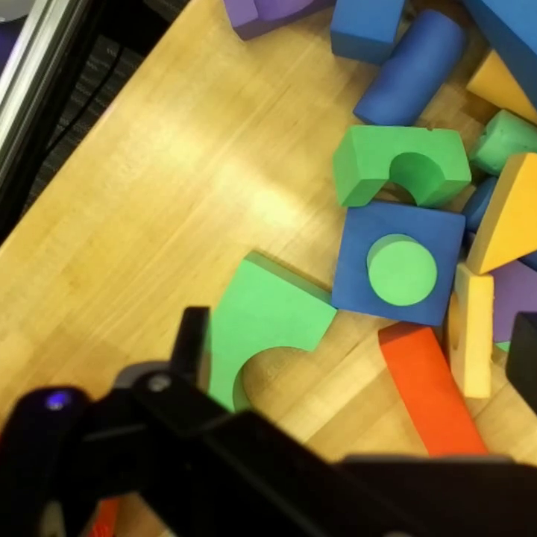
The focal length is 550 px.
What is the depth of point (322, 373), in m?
0.424
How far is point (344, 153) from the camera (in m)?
0.341
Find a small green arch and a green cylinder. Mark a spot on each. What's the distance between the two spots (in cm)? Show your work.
Small green arch: at (403, 139), depth ≈ 33.8 cm
Green cylinder: at (403, 270), depth ≈ 31.6 cm
Gap in the image plane ≈ 8.1 cm
Depth gap = 33.8 - 31.6 = 2.2 cm
Total distance = √(gap in the image plane² + depth gap²) = √(8.1² + 2.2²) = 8.4 cm
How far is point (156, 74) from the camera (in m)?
0.404
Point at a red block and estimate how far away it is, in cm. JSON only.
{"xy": [432, 394], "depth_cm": 37.6}
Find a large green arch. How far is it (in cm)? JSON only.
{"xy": [255, 313], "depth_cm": 38.4}
